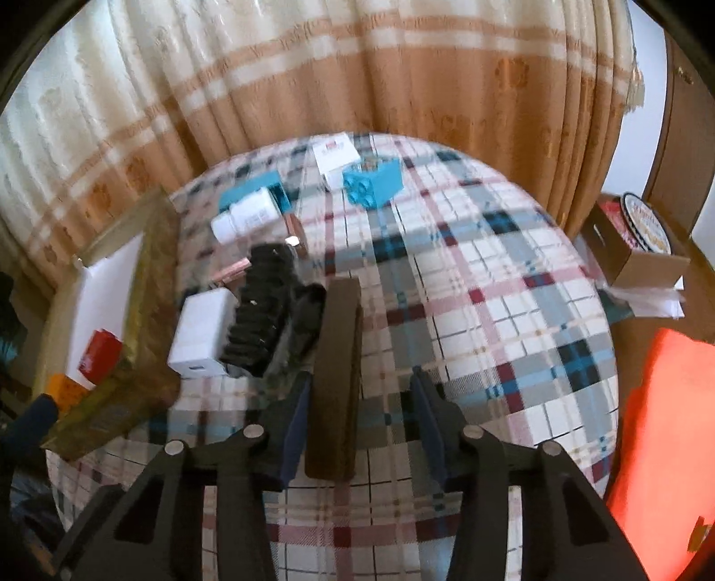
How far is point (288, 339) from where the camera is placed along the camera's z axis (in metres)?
0.12

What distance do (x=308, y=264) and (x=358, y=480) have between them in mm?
141

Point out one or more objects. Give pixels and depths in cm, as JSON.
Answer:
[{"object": "dark brown bar", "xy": [338, 375], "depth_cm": 11.3}]

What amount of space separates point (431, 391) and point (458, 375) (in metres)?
0.03

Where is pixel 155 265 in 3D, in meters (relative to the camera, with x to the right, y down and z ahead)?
(-0.171, -0.035, 0.181)

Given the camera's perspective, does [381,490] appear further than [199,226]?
No

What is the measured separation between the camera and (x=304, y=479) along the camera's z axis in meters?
0.11

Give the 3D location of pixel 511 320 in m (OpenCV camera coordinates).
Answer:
(0.078, 0.007, 0.127)

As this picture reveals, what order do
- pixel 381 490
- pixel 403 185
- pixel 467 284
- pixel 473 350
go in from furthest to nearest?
pixel 403 185 > pixel 467 284 > pixel 473 350 > pixel 381 490

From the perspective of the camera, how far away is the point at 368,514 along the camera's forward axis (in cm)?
9.0

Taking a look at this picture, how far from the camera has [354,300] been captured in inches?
5.31

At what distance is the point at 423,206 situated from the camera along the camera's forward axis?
0.649ft

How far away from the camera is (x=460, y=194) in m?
0.20

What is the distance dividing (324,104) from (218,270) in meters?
0.32

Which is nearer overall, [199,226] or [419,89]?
[199,226]

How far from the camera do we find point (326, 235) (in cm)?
20.5

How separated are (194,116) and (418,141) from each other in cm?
38.6

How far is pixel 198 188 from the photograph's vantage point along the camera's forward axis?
0.33 m
